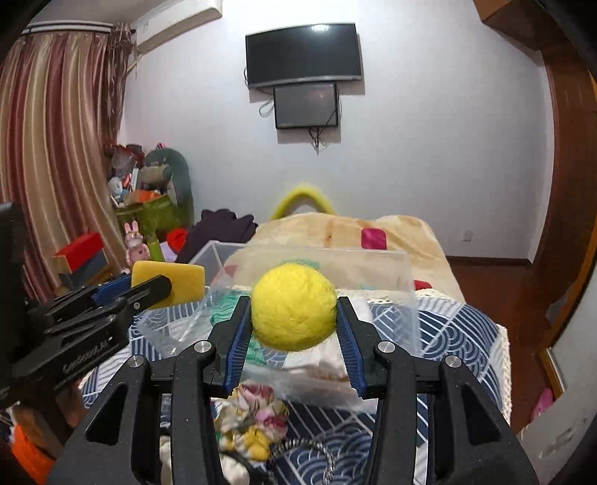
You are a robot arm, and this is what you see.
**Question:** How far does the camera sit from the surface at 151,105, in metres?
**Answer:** Roughly 1.434 metres from the viewpoint.

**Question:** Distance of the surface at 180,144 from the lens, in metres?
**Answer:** It's roughly 1.568 metres from the lens.

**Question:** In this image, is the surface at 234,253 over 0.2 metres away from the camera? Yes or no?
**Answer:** Yes.

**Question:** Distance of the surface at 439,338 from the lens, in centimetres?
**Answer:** That's 19.7 centimetres.

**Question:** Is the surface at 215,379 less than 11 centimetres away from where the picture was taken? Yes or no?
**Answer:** Yes.

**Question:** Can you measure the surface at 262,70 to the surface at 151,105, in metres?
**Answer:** The distance is about 1.060 metres.

